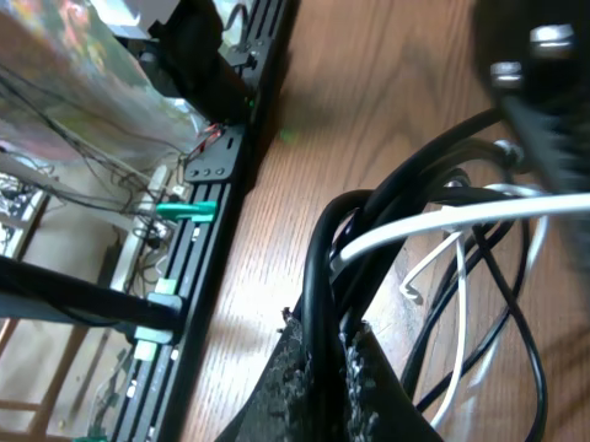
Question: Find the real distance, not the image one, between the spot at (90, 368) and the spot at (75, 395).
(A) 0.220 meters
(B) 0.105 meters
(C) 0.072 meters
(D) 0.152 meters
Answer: (B) 0.105 meters

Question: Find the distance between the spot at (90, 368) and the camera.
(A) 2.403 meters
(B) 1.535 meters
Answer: (B) 1.535 meters

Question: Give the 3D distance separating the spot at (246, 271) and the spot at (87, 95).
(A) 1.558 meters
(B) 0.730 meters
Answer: (A) 1.558 meters

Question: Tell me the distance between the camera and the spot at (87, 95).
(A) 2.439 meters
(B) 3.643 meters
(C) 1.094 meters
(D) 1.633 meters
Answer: (D) 1.633 meters

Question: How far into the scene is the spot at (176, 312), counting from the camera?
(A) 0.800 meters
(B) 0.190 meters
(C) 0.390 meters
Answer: (C) 0.390 meters

